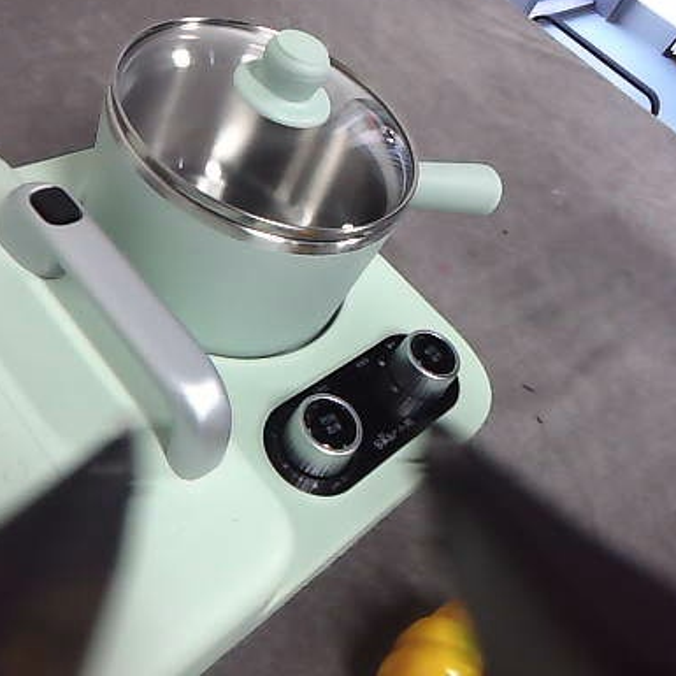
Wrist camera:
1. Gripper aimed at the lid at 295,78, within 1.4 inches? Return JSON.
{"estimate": true}
